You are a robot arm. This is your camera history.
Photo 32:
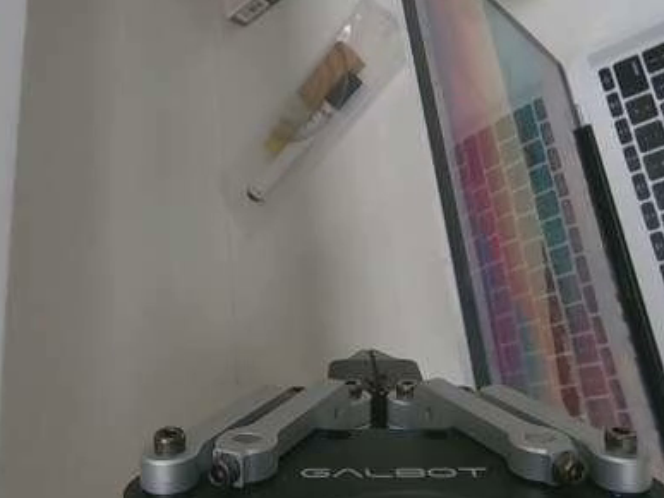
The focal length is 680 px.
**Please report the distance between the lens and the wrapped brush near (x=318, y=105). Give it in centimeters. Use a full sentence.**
The wrapped brush near (x=318, y=105) has a depth from the camera of 57.0 cm.

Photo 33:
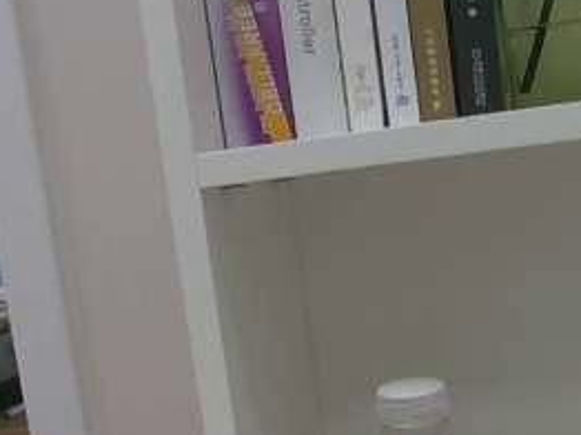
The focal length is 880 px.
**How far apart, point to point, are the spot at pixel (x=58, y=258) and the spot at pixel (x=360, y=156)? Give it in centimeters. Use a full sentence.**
The spot at pixel (x=58, y=258) and the spot at pixel (x=360, y=156) sit about 38.6 cm from each other.

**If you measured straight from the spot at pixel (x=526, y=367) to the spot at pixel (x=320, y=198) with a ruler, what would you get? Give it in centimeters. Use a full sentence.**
The estimated distance from the spot at pixel (x=320, y=198) to the spot at pixel (x=526, y=367) is 20.9 cm.

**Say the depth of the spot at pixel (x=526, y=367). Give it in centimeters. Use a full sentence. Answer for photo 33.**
Measured from the camera, the spot at pixel (x=526, y=367) is 66.9 cm away.

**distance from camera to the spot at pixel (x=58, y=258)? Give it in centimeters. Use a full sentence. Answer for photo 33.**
The camera depth at the spot at pixel (x=58, y=258) is 74.7 cm.

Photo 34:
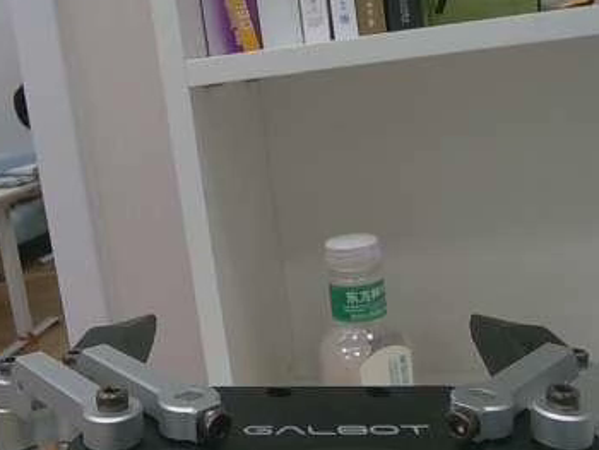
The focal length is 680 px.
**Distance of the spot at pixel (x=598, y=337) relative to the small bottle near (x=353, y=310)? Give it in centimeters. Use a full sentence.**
The Euclidean distance from the small bottle near (x=353, y=310) to the spot at pixel (x=598, y=337) measures 33.5 cm.

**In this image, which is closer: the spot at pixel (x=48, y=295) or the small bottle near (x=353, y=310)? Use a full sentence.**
Of the spot at pixel (x=48, y=295) and the small bottle near (x=353, y=310), the shallower in depth is the small bottle near (x=353, y=310).

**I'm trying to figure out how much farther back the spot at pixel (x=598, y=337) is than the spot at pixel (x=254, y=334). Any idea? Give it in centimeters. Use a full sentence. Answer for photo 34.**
The depth of the spot at pixel (x=598, y=337) exceeds that of the spot at pixel (x=254, y=334) by 11.7 cm.

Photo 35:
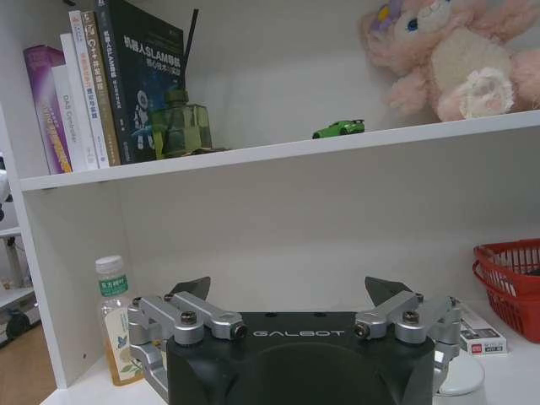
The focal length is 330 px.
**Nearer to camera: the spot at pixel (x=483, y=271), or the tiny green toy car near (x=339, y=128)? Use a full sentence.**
Weighing the spot at pixel (x=483, y=271) against the tiny green toy car near (x=339, y=128) for camera distance, the nearer is the tiny green toy car near (x=339, y=128).

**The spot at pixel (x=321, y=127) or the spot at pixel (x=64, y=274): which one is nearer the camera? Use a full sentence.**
Between the spot at pixel (x=64, y=274) and the spot at pixel (x=321, y=127), the nearer to the camera turns out to be the spot at pixel (x=64, y=274).

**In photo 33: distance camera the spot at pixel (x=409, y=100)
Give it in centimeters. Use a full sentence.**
The range from the camera to the spot at pixel (x=409, y=100) is 49.0 cm.

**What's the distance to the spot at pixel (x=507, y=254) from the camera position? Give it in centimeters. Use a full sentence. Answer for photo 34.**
Measured from the camera, the spot at pixel (x=507, y=254) is 68.7 cm away.

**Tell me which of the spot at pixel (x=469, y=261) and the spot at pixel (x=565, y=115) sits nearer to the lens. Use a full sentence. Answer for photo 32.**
Between the spot at pixel (x=469, y=261) and the spot at pixel (x=565, y=115), the lens is nearest to the spot at pixel (x=469, y=261).

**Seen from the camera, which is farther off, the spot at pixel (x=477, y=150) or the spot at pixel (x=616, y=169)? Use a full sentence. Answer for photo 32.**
Looking at the spot at pixel (x=477, y=150) and the spot at pixel (x=616, y=169), the one further back is the spot at pixel (x=616, y=169).

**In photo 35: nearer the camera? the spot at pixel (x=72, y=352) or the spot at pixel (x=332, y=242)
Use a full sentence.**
Comparing the spot at pixel (x=72, y=352) and the spot at pixel (x=332, y=242), the smaller distance from the camera belongs to the spot at pixel (x=72, y=352).

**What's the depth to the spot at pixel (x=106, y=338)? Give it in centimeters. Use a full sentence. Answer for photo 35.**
Looking through the camera, the spot at pixel (x=106, y=338) is about 51.8 cm away.

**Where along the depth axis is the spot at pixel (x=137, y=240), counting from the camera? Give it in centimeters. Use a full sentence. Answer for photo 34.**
The distance between the lens and the spot at pixel (x=137, y=240) is 75.3 cm.

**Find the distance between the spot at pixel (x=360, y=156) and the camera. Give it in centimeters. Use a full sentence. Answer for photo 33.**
Seen from the camera, the spot at pixel (x=360, y=156) lies at a depth of 44.6 cm.

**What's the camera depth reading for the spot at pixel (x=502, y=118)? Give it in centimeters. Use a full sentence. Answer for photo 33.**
The camera is separated from the spot at pixel (x=502, y=118) by 43.0 cm.

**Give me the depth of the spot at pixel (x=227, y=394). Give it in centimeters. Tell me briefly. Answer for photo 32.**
The depth of the spot at pixel (x=227, y=394) is 56.9 cm.

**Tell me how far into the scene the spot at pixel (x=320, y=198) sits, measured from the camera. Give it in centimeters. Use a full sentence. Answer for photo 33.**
The spot at pixel (x=320, y=198) is at a depth of 69.4 cm.

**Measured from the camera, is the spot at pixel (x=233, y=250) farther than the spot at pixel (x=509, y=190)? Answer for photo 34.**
Nope.

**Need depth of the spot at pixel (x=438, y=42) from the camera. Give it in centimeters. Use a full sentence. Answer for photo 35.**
The spot at pixel (x=438, y=42) has a depth from the camera of 51.6 cm.

